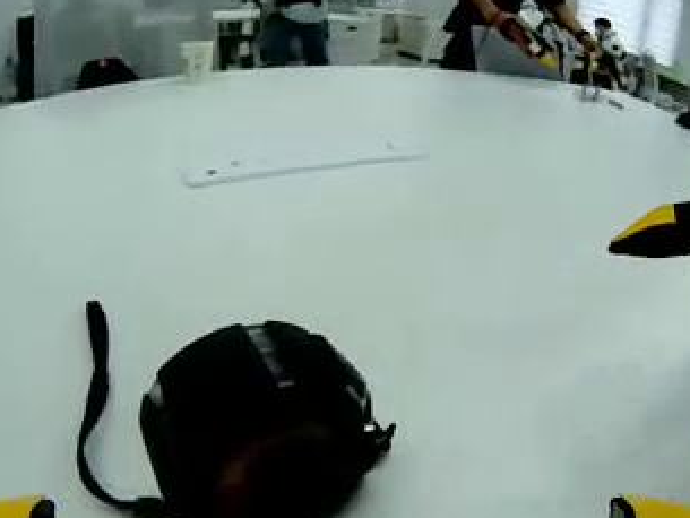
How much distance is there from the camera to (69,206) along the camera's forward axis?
0.434 metres

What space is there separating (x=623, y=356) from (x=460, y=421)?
15.3 cm

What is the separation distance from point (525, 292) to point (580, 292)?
57 mm

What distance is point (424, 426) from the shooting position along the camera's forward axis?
25.0cm

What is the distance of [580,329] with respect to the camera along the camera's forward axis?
0.333 meters

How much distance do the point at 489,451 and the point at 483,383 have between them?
0.171ft

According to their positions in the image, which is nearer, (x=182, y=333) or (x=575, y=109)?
(x=182, y=333)

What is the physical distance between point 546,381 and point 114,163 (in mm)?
525

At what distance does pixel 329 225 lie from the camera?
436 millimetres

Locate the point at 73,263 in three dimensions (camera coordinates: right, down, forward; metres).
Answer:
(-0.225, 0.001, 0.352)

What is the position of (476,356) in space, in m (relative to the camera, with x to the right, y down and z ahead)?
(0.086, 0.063, 0.300)

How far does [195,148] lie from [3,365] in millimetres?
399

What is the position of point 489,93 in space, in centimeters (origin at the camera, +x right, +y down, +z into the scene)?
(35.4, -40.9, 109.1)

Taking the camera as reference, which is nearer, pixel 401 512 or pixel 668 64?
pixel 401 512

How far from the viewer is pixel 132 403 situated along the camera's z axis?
0.244 meters

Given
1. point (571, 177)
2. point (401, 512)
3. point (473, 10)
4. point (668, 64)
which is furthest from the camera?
point (668, 64)

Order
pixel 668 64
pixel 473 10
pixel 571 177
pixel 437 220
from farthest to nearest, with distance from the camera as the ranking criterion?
pixel 668 64 → pixel 473 10 → pixel 571 177 → pixel 437 220

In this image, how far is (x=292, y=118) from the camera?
0.723m

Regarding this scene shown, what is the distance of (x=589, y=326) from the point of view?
33.6cm

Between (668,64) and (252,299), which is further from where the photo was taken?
(668,64)

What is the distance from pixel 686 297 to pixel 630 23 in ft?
20.067

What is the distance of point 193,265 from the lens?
1.188 feet

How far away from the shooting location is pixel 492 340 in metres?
0.314
